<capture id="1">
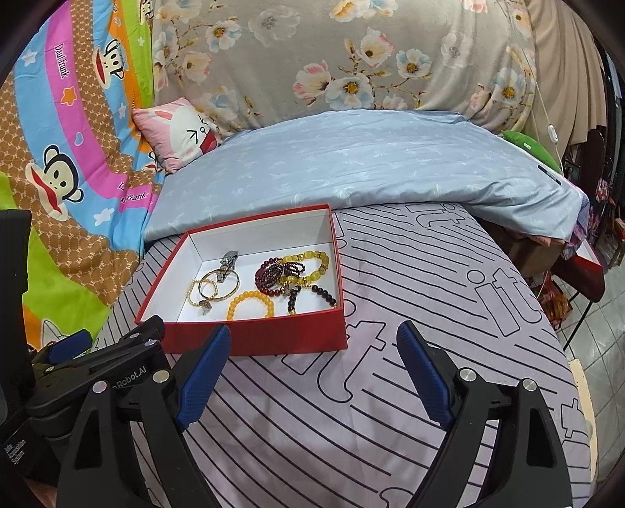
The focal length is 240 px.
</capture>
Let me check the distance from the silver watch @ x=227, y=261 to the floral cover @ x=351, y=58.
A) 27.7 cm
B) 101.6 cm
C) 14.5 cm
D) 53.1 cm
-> B) 101.6 cm
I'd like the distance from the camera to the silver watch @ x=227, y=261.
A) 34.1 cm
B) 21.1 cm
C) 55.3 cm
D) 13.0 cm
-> A) 34.1 cm
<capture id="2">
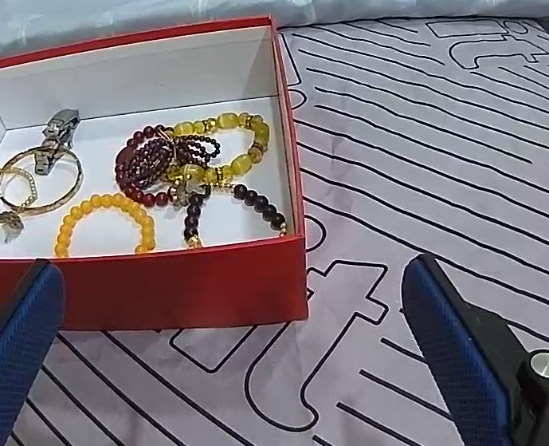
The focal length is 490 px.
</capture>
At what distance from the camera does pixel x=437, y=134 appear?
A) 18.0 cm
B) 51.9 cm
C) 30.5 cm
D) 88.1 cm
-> C) 30.5 cm
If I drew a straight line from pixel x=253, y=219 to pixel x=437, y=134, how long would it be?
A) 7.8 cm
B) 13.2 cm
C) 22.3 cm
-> B) 13.2 cm
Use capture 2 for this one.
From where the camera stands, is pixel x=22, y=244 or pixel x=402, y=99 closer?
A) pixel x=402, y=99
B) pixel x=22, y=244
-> B) pixel x=22, y=244
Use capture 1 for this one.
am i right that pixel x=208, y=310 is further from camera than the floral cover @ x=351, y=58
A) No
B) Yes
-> A) No
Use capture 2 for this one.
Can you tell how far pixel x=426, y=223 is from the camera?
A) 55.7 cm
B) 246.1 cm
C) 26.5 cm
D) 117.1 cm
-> C) 26.5 cm
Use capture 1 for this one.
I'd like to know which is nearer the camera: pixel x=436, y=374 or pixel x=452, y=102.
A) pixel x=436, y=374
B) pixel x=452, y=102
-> A) pixel x=436, y=374
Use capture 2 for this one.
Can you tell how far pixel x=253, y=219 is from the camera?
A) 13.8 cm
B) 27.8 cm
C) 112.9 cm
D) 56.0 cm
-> B) 27.8 cm
